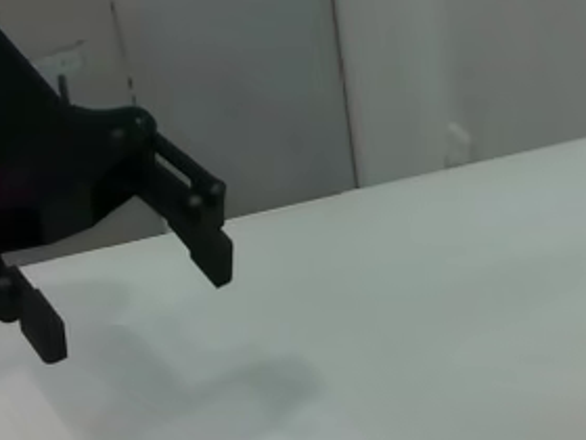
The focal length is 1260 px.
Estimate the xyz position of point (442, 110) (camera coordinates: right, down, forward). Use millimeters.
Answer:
(212, -156, 1797)

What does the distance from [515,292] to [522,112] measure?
0.887 meters

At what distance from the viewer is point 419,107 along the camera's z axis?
1.883 m

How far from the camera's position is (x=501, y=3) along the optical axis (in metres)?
1.532

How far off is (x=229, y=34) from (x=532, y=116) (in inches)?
28.77

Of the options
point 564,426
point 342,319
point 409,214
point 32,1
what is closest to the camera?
point 564,426

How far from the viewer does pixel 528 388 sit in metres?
0.614

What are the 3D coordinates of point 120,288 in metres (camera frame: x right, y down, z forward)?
(-0.103, 0.041, 0.764)

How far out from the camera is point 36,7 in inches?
81.68

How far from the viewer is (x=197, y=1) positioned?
2089 mm

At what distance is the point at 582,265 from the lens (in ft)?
2.353

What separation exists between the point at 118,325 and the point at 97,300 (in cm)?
3.6

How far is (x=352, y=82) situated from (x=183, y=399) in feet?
5.083

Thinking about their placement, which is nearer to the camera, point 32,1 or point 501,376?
point 501,376

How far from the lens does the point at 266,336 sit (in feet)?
2.272

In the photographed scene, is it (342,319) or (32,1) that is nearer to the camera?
(342,319)

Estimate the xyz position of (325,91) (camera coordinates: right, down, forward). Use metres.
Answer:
(0.056, -0.220, 2.189)

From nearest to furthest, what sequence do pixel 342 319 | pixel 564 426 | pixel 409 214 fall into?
pixel 564 426
pixel 342 319
pixel 409 214

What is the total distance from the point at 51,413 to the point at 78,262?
172mm

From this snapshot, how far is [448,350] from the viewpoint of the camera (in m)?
0.654

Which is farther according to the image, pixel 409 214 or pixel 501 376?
pixel 409 214

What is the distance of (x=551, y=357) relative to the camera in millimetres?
636

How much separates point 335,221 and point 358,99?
4.439 ft
